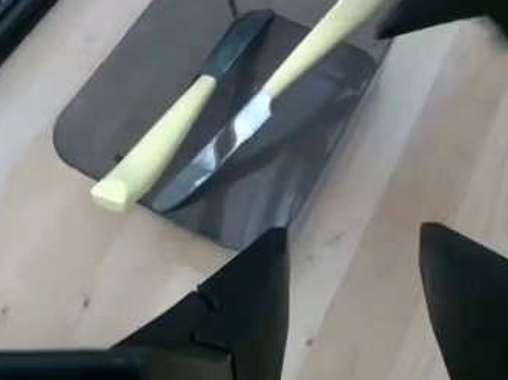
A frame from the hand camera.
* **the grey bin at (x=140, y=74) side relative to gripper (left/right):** left
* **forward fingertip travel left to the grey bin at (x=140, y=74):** 20 centimeters
